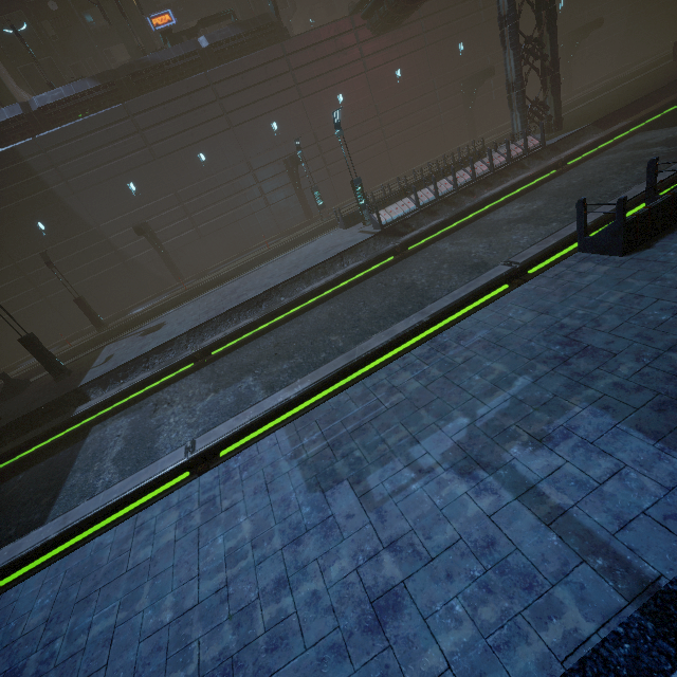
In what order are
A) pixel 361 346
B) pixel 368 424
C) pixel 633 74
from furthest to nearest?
pixel 633 74 > pixel 361 346 > pixel 368 424

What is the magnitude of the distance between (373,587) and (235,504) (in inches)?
111

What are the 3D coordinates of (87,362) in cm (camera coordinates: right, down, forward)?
(-1286, 122, 1733)

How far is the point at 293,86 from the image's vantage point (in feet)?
85.6

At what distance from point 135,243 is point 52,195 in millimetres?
5542

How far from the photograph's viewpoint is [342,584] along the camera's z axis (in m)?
4.05

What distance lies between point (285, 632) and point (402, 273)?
12.5 meters

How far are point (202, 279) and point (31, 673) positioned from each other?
2260 cm

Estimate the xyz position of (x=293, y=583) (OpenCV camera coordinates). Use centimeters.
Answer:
(-57, 309, 428)

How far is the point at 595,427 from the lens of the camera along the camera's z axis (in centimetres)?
448

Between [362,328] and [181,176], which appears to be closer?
[362,328]

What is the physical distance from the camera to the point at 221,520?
5535mm

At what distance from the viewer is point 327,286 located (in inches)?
594

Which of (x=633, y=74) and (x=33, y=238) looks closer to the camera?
(x=33, y=238)

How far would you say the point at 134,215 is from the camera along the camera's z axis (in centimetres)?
2519

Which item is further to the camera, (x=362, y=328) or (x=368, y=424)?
(x=362, y=328)

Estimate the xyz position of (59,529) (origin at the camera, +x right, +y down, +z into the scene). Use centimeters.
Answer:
(-619, 424, 752)

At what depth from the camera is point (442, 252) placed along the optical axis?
1455cm

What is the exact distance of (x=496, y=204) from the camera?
1652cm

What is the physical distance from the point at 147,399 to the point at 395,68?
31.7m

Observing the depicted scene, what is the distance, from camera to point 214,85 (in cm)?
2445

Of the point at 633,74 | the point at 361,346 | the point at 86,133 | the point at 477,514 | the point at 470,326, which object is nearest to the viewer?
the point at 477,514

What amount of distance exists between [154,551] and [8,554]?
4835mm
